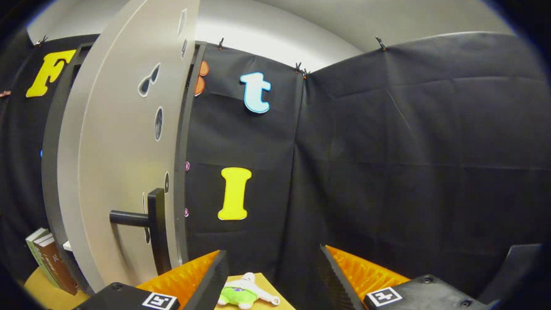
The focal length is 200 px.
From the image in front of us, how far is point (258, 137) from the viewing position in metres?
1.338

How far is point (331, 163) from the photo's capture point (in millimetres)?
1177

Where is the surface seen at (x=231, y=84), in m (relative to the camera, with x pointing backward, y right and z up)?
(-1.252, -0.287, 0.537)

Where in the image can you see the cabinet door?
(124, 138)

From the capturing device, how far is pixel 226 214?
1.195 metres

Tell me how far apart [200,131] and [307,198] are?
0.862m

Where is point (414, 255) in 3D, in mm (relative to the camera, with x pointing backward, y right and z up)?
(-572, 559, -445)

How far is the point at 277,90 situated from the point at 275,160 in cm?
60.3

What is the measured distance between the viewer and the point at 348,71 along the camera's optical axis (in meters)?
1.107

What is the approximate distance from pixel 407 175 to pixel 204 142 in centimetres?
108.0

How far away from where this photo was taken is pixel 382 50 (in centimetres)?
84.3

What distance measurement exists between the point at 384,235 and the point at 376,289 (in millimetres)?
849

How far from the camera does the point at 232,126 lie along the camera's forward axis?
4.090ft

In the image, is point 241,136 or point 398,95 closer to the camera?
point 398,95

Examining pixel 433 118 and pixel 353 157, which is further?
pixel 353 157

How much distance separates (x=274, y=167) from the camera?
4.556 ft

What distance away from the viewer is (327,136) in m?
1.251

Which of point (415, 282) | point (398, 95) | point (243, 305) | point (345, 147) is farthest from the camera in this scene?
point (345, 147)
